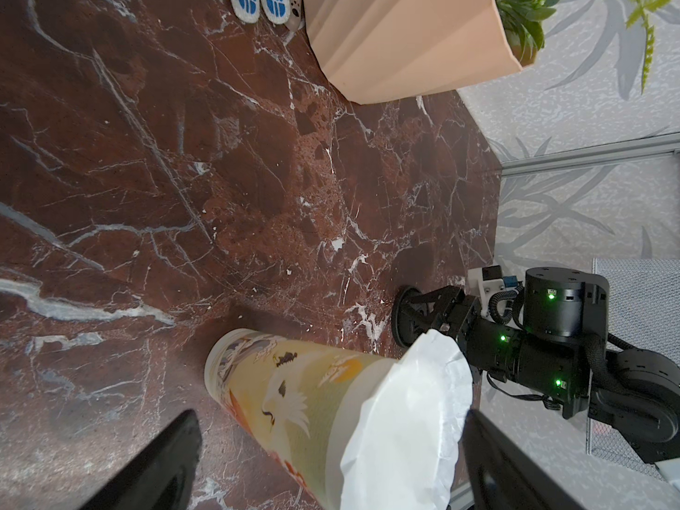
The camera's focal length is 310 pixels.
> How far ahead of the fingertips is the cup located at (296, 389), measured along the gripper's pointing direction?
6.0 centimeters
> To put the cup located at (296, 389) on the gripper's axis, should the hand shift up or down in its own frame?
down
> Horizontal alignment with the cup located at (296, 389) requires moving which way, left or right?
left
